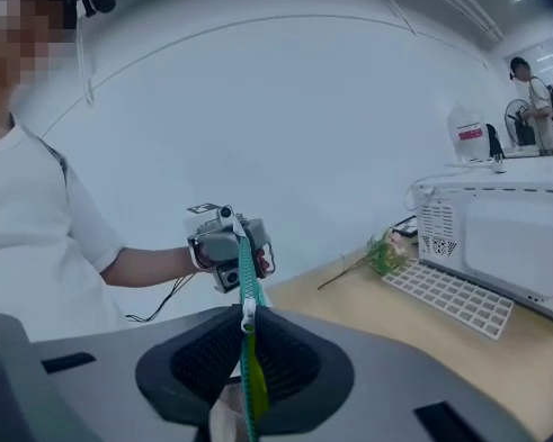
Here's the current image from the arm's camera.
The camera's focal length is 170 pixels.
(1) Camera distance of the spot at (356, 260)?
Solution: 0.685 m
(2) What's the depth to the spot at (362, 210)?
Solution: 0.893 m
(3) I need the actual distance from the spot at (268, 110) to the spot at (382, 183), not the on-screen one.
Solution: 0.727 m
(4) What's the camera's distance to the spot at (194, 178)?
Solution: 0.710 m
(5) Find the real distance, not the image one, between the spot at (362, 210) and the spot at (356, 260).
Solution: 0.325 m
